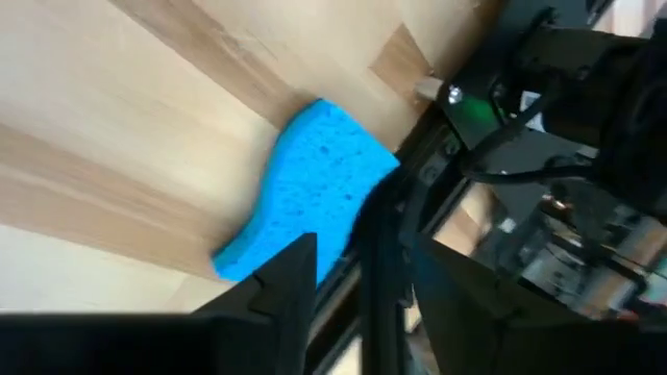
**Question:** Which direction along each gripper axis, and how far, to get the fingertips on the thin blue sponge near 329,161, in millimeters? Roughly is fine.
**Answer:** 13 mm to the left, then 6 mm up, then 78 mm forward

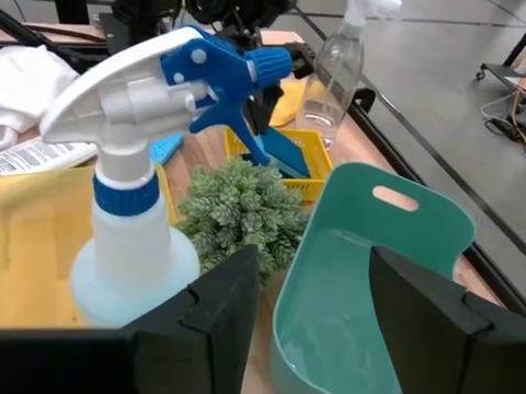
**Question:** Which direction along each gripper axis, and how far, to get the fingertips on the teal basket near 331,360, in millimeters? Roughly is fine.
**Answer:** 43 mm to the right, then 253 mm down, then 213 mm forward

